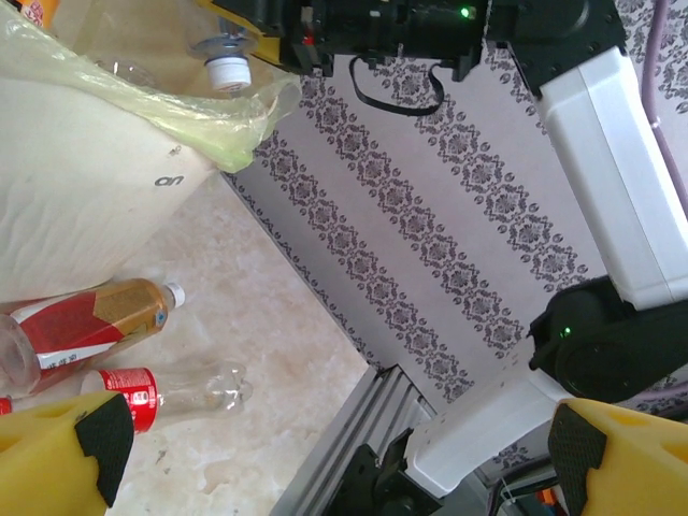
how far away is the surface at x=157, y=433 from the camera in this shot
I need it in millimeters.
approx. 431 millimeters
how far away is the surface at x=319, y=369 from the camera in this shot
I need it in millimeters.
approx. 660 millimeters
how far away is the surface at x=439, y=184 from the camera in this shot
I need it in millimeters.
approx. 692 millimeters
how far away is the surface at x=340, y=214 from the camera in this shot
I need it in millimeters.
approx. 780 millimeters
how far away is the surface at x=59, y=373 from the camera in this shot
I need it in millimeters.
approx. 357 millimeters
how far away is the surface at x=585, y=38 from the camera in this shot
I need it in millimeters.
approx. 256 millimeters
